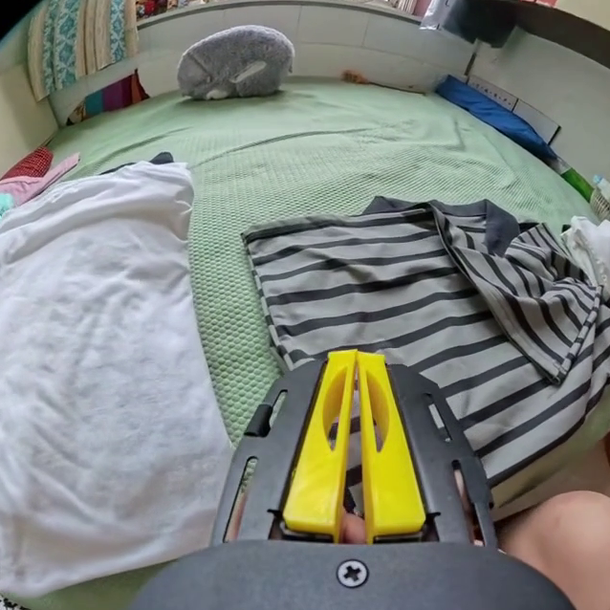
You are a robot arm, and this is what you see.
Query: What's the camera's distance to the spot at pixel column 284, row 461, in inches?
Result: 2.7 inches
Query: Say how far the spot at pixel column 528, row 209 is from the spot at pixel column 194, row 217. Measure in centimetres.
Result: 60.4 centimetres
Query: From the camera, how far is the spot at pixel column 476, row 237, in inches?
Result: 13.2 inches
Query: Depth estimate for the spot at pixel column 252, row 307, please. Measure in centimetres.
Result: 26.9 centimetres
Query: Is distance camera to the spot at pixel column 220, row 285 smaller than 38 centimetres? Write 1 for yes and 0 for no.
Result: 1
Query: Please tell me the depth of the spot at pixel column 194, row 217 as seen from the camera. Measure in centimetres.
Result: 34.7 centimetres
